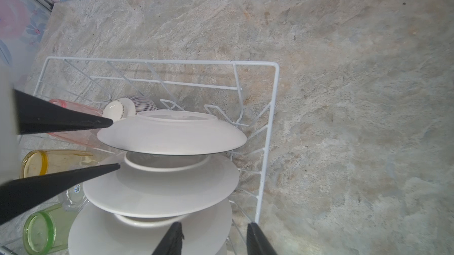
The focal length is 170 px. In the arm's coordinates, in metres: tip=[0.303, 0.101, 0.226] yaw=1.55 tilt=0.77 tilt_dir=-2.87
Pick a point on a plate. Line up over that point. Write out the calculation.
Plate: at (160, 132)
Going straight down, the gripper lands at: (246, 198)
Error right in the picture ≈ -0.069 m
Error up in the picture ≈ 0.073 m
Picture right, in the arm's axes = (cos(yaw), sin(yaw)) = (cos(1.55), sin(1.55)) = (0.021, 1.000)
Picture up, in the arm's axes = (-sin(yaw), cos(yaw)) = (-1.000, 0.021)
Move = error right × picture right + error up × picture up = -0.069 × (0.021, 1.000) + 0.073 × (-1.000, 0.021) = (-0.074, -0.067) m
New position = tip + move = (0.303, 0.101) + (-0.074, -0.067) = (0.229, 0.034) m
Length of the move = √((-0.074)² + (-0.067)²) = 0.100 m
Lined up before the move (within 0.02 m)? 0.100 ≥ 0.02, so no
